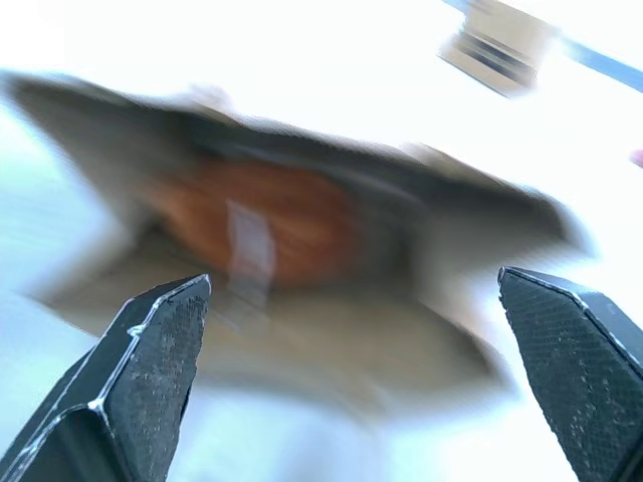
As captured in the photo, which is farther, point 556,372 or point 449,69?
point 449,69

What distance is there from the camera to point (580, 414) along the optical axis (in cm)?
6.9

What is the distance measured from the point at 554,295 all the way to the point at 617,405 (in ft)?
0.072

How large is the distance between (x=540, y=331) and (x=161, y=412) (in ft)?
0.252

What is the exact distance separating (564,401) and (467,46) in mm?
565

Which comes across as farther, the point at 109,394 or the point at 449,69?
the point at 449,69

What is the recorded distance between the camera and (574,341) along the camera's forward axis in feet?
0.231

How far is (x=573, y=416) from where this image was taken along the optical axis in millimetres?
72

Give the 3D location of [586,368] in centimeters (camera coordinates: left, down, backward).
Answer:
(-4.6, 2.2, -6.7)

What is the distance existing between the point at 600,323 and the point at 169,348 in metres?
0.076

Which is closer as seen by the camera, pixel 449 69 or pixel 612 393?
pixel 612 393

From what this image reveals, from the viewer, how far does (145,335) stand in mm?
67

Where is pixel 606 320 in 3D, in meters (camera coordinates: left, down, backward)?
(-0.049, 0.013, -0.066)

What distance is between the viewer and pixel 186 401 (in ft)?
0.276

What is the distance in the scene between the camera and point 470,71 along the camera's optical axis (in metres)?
0.515

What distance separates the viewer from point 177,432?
3.04 inches

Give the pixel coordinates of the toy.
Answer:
[262,215]

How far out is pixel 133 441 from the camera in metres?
0.061
